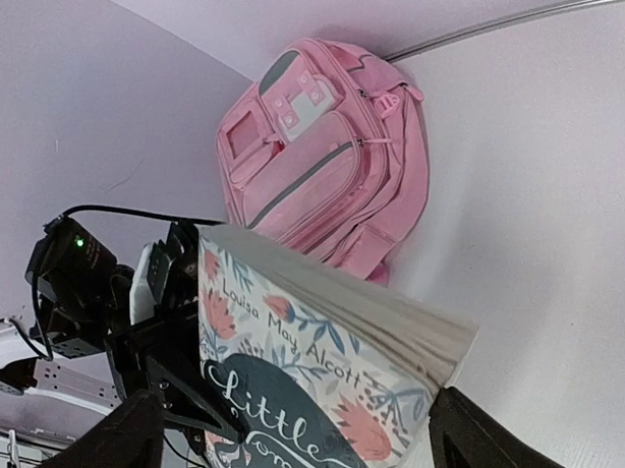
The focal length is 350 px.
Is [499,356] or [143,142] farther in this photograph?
[143,142]

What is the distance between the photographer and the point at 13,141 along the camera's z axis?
533 millimetres

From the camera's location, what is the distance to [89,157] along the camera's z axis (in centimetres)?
64.5

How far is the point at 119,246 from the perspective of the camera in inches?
27.46

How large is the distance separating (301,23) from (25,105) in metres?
0.610

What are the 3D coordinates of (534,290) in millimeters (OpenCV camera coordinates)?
(203, 51, 273)

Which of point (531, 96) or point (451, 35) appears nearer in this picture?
point (531, 96)

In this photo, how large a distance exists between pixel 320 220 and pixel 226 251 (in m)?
0.288

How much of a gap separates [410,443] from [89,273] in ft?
0.835

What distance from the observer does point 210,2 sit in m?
0.594

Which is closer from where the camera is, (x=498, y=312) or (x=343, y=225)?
(x=498, y=312)

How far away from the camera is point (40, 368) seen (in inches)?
15.47

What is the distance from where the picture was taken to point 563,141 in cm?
29.0

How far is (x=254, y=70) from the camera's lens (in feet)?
2.693

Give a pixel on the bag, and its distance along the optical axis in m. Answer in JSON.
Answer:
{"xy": [328, 162], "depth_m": 0.441}

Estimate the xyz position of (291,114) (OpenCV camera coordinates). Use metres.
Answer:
(-0.031, -0.183, 0.516)

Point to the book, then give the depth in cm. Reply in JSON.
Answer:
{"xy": [318, 375], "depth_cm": 12.6}

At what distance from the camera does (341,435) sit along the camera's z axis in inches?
4.85

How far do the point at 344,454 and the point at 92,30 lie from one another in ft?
2.996
